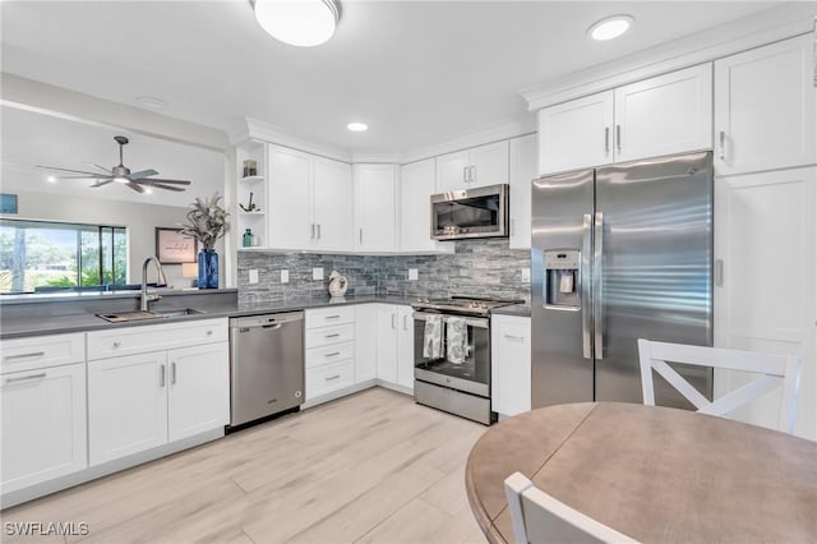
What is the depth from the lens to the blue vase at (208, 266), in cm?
318.2
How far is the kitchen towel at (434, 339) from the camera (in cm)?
314.8
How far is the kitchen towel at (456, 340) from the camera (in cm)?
300.4
